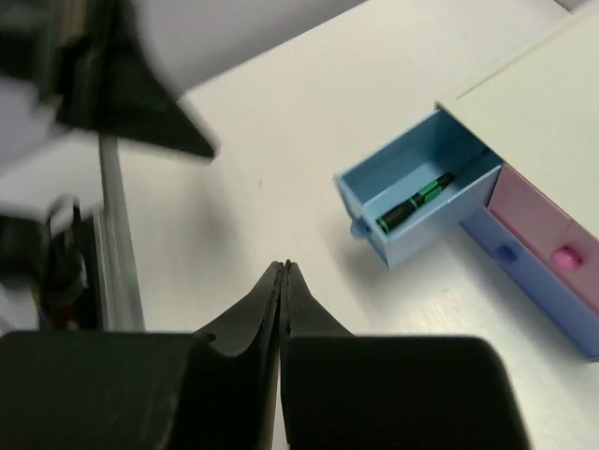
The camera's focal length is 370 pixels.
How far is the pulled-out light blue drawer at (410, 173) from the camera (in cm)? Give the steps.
Real size ~ 8.7 cm
Edge pixels: (390, 142), (447, 228)
Size in pixels = sqrt((447 - 390)**2 + (228 - 142)**2) = 103 px
Depth = focal length * real size / size in pixels = 370 * 8.7 / 103 = 31.3 cm
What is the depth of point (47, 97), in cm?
20.1
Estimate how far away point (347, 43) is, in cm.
58.7
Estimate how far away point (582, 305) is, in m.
0.284
